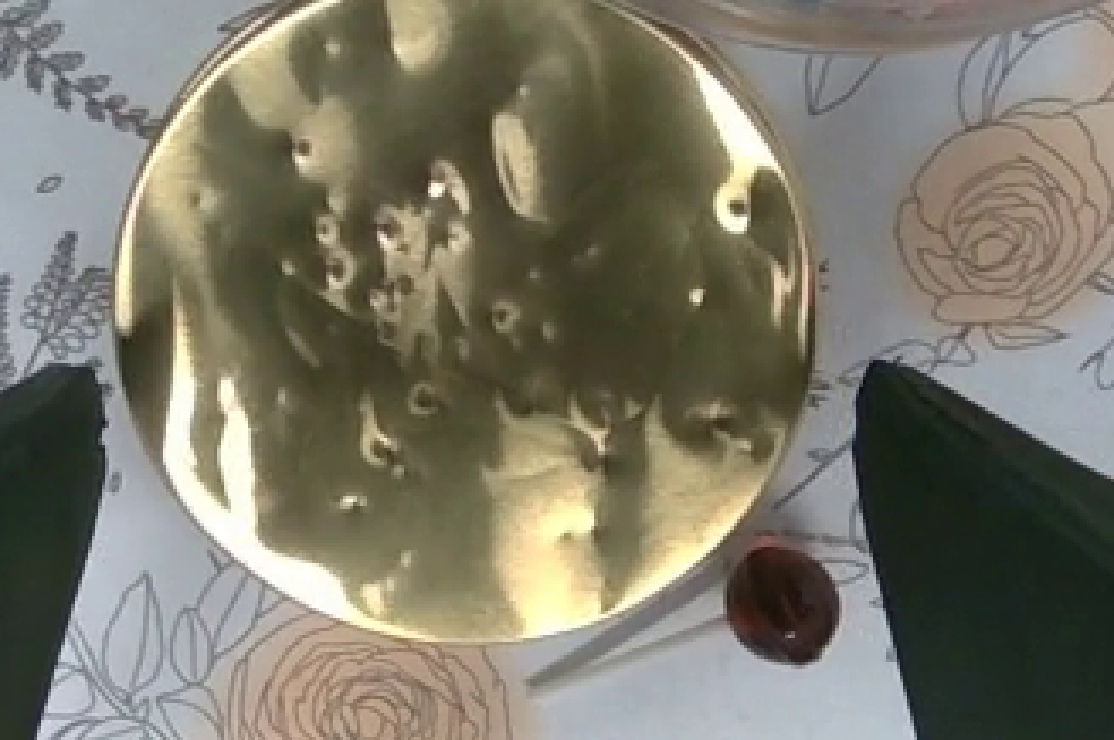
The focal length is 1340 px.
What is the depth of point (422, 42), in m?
0.14
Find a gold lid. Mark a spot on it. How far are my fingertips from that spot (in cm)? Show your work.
Where the fingertips would meet: pixel (477, 397), depth ≈ 14.9 cm
Gold lid: pixel (463, 297), depth ≈ 14.8 cm
Ahead = object depth - fingertip depth = 14.8 - 14.9 = -0.1 cm
Right of the fingertips ≈ -0.2 cm
Down from the fingertips ≈ -1.1 cm
Total distance = √(ahead² + right² + down²) = √((-0.1)² + (-0.2)² + (-1.1)²) = 1.1 cm
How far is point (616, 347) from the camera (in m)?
0.15
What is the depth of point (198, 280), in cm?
15.0
